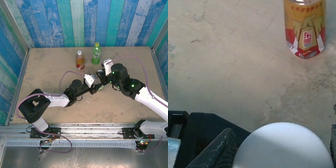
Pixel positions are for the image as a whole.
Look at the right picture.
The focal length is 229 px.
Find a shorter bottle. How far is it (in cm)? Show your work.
Pixel: (304, 19)
Endpoints: (283, 7), (325, 7)
Span in pixels = 325 - 283 = 42 px
Real span ≈ 6.6 cm
Distance from the camera = focal length * real span / span in pixels = 229 * 6.6 / 42 = 36.0 cm
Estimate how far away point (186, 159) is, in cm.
13.9
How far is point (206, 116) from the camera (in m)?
0.159
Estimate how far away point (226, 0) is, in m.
0.574
